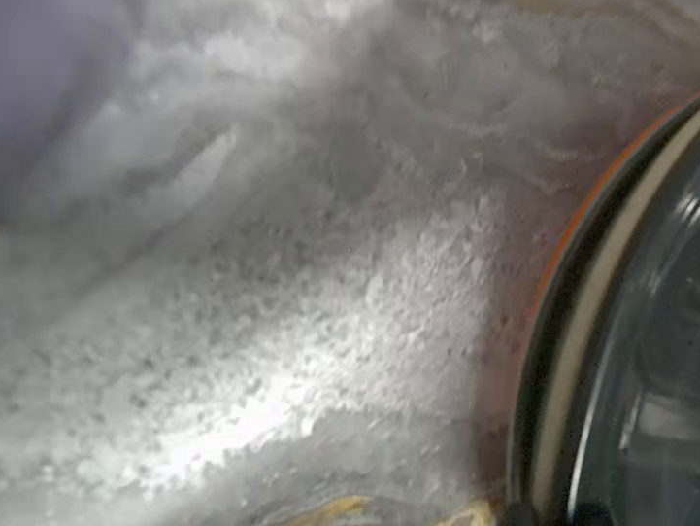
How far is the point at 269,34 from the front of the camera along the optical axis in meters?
0.135

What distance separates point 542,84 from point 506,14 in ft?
0.054

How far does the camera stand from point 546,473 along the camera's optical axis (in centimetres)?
9.1

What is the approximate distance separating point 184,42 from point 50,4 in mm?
21

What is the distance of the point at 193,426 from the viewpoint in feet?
0.484

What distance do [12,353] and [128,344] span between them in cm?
1.8

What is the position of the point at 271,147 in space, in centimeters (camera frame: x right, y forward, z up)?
(-1.4, 13.9, 2.2)

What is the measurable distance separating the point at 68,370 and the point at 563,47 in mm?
113

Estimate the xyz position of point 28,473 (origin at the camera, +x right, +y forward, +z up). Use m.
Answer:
(-0.053, 0.147, -0.034)

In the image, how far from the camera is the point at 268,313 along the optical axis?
0.145 metres

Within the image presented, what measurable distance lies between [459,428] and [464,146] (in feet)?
0.194

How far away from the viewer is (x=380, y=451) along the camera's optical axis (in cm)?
15.1

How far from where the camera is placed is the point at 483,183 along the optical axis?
14.3 cm

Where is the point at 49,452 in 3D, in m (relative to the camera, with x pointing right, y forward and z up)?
(-0.050, 0.146, -0.030)

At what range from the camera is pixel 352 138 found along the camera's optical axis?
13.9cm

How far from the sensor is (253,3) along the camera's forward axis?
0.440 ft

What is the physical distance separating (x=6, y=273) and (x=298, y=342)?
0.050m

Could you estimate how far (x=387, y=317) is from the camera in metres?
0.147
